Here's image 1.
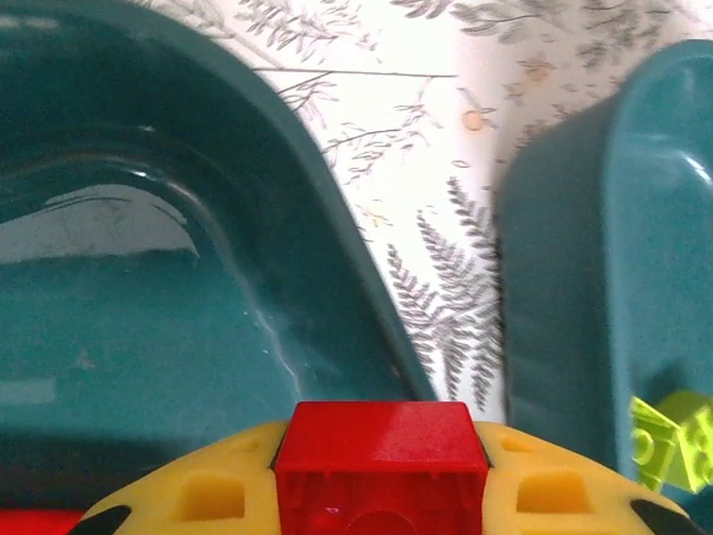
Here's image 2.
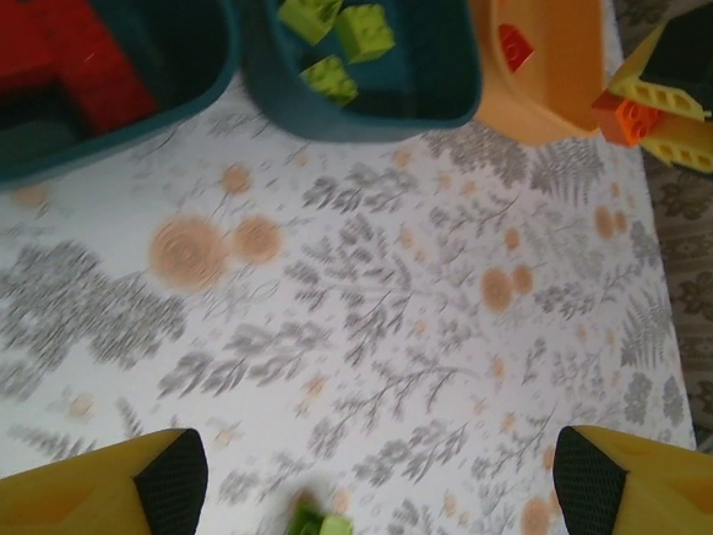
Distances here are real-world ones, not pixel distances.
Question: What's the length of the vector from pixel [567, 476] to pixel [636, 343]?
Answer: Approximately 544 mm.

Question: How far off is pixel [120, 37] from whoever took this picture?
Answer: It's 258 mm away.

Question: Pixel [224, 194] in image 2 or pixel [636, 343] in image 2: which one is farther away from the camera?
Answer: pixel [636, 343] in image 2

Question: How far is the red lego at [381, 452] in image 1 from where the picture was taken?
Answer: It's 70 mm away.

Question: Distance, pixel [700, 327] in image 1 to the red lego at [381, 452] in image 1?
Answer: Straight line: 236 mm.

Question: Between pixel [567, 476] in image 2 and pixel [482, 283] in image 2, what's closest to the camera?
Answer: Pixel [567, 476] in image 2.

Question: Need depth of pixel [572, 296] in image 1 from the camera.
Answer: That's 144 mm.

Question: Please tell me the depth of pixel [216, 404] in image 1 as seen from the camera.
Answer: I'd estimate 146 mm.

